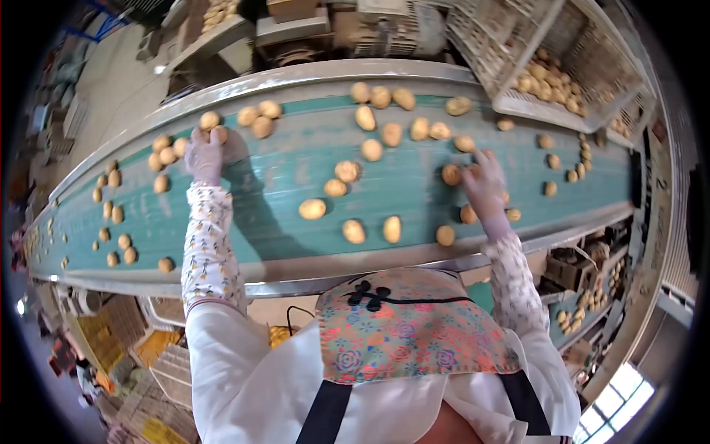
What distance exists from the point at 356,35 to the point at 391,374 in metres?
0.527

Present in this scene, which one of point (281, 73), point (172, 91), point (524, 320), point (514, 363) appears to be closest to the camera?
point (514, 363)

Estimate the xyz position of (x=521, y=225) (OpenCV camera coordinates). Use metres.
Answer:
(0.499, 0.012, 0.560)

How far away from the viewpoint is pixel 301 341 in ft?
0.754

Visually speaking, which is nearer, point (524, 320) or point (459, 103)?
point (524, 320)

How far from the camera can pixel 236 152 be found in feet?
1.470

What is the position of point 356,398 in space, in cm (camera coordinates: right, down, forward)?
(0.0, 16.3, 16.6)

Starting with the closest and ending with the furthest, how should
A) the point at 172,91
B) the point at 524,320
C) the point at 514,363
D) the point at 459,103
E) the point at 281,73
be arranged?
1. the point at 514,363
2. the point at 524,320
3. the point at 281,73
4. the point at 459,103
5. the point at 172,91

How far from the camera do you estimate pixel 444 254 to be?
0.524 m

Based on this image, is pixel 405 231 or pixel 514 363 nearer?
pixel 514 363

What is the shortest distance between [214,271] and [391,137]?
0.408m

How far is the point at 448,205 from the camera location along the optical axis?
521 millimetres

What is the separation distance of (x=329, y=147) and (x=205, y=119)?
29.9cm

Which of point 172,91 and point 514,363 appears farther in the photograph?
point 172,91

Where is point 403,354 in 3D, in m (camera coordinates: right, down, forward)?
(0.049, 0.135, 0.202)

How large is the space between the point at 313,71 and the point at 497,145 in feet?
1.625

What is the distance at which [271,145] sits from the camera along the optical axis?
45.5cm

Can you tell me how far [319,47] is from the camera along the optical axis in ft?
1.236

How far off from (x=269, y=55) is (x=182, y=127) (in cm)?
26.9

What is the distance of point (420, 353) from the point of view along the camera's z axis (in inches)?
7.72

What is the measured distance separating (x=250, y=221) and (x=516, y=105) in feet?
2.174

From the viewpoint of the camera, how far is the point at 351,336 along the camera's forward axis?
225 mm

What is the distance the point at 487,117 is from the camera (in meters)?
0.487
